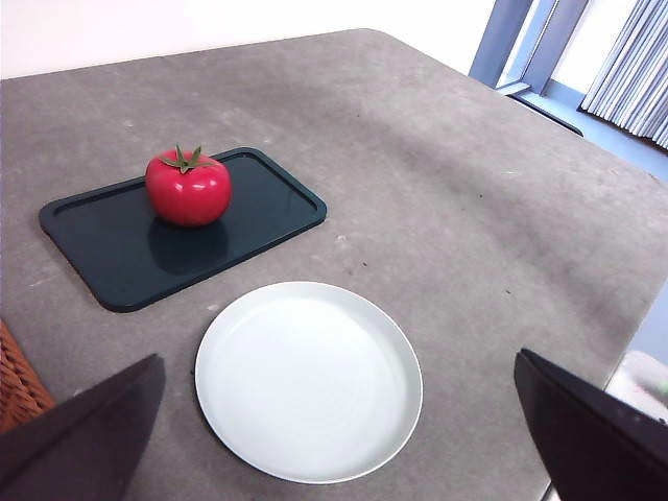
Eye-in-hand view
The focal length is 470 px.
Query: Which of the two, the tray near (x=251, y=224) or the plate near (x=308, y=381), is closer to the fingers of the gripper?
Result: the plate
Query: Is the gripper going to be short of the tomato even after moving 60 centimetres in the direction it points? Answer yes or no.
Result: no
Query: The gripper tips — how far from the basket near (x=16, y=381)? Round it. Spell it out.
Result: twenty-six centimetres
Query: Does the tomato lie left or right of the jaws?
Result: left
